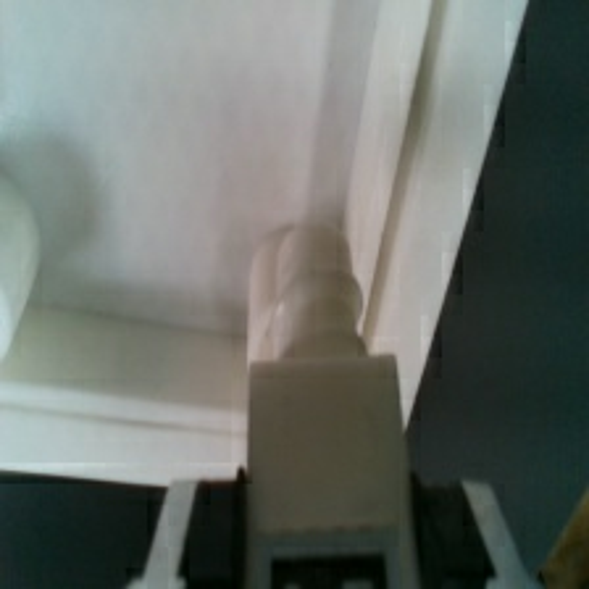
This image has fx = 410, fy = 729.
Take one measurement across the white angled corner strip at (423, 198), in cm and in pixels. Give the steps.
Real size ≈ 2.5 cm
Edges: (392, 190), (465, 210)
Size in pixels = √((465 - 392)² + (210 - 190)²) = 76 px
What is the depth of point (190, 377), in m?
0.174
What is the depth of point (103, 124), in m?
0.151
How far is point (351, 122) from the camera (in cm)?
15.7
